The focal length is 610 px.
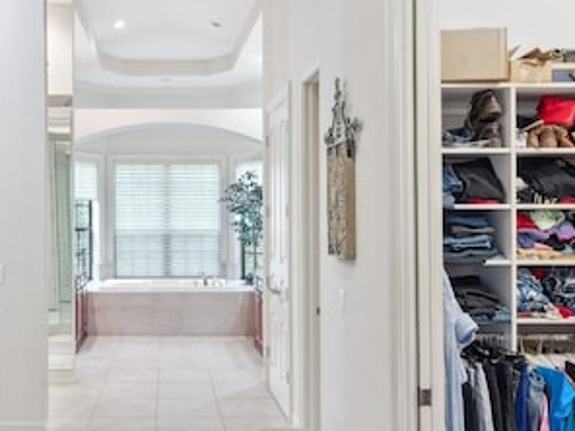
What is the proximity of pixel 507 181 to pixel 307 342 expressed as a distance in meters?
1.50

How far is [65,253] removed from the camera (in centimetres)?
542

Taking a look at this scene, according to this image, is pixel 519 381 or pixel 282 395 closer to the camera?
pixel 519 381

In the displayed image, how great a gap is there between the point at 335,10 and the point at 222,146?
6.80m

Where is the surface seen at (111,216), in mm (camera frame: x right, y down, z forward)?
(-2713, 17, 9113)

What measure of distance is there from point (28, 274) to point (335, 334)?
6.97ft

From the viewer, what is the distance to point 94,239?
873cm

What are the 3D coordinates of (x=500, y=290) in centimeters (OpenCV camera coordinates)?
(94, 34, 308)

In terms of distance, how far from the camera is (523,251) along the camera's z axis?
3074 millimetres

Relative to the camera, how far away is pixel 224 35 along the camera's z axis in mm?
6704

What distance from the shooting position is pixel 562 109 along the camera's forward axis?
3.14m

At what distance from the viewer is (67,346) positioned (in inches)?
202

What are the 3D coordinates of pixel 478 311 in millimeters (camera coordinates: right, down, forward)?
(816, 426, 2968)

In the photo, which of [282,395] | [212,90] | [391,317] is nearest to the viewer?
[391,317]

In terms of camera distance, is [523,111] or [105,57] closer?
[523,111]

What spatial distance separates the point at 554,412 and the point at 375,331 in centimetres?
111

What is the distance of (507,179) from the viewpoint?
305cm

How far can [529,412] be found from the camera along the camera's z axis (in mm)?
2808

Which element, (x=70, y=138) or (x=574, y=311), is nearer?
(x=574, y=311)

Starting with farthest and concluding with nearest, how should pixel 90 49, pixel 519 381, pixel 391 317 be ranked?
pixel 90 49 > pixel 519 381 > pixel 391 317

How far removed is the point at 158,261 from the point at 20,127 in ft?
18.7

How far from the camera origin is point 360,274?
7.88 feet

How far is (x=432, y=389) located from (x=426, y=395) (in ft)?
0.09
